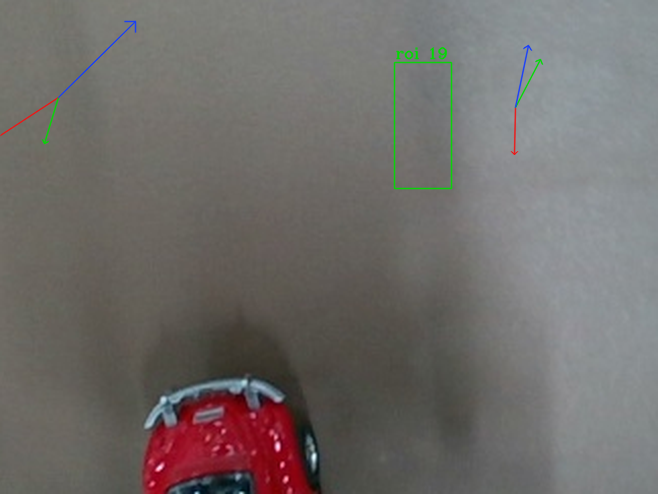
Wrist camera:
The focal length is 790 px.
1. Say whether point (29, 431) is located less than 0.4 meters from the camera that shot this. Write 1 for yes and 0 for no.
1
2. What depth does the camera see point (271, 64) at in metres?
0.213 meters
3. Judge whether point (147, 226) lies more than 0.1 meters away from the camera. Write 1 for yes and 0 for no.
1
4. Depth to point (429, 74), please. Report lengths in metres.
0.209 meters
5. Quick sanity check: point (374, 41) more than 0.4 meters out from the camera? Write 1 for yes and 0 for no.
0
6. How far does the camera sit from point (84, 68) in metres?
0.219 meters
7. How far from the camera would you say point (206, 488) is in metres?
0.195 meters
